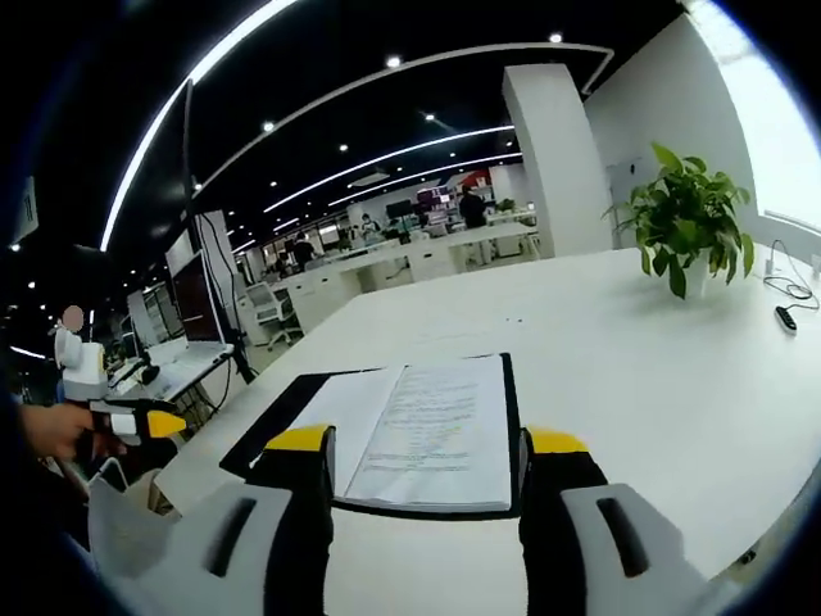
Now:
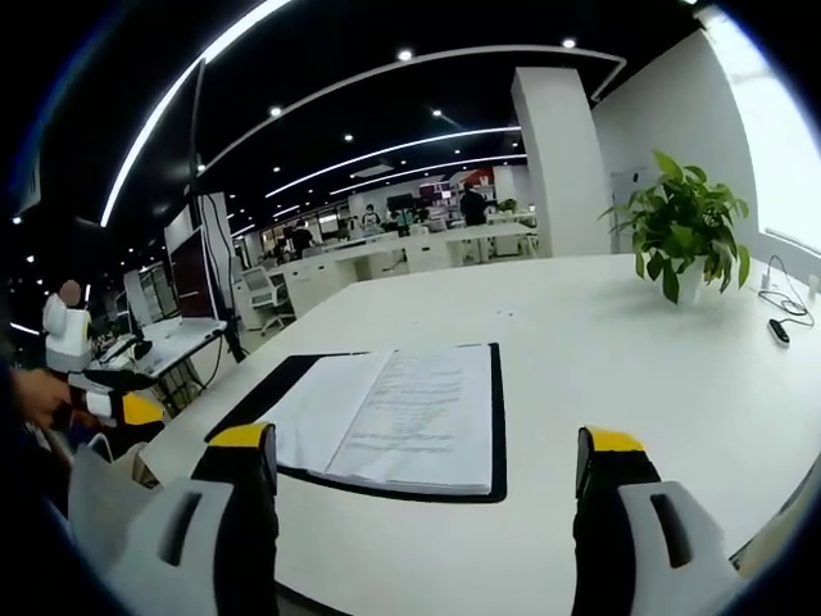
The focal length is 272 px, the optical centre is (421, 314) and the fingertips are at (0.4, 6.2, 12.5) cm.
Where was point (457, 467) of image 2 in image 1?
[476, 485]
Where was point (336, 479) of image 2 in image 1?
[356, 502]
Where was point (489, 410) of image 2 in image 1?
[505, 424]
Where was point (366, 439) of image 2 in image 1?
[383, 460]
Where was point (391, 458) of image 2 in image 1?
[410, 479]
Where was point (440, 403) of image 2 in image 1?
[455, 420]
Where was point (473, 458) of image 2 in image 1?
[491, 475]
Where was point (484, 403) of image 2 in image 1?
[499, 417]
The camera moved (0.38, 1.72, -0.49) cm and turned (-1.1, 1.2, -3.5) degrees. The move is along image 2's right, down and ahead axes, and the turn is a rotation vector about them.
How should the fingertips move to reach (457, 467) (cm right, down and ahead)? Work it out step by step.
In image 1: (476, 485)
Lens distortion: too large to triangulate
Depth by eye ≈ 24.2 cm
Right of the camera ≈ 3.6 cm
Down from the camera ≈ 15.5 cm
From the fingertips = (right, down, depth) - fingertips = (3.6, 15.5, 24.2) - (0.4, 6.2, 12.5) = (3.2, 9.3, 11.7) cm
Is that point where the fingertips would close? no
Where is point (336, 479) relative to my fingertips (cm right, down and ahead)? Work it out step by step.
In image 1: (356, 502)
Lens distortion: too large to triangulate
Depth by eye ≈ 25.6 cm
Right of the camera ≈ -9.6 cm
Down from the camera ≈ 18.6 cm
From the fingertips = (right, down, depth) - fingertips = (-9.6, 18.6, 25.6) - (0.4, 6.2, 12.5) = (-10.0, 12.4, 13.1) cm
Is that point where the fingertips would close? no
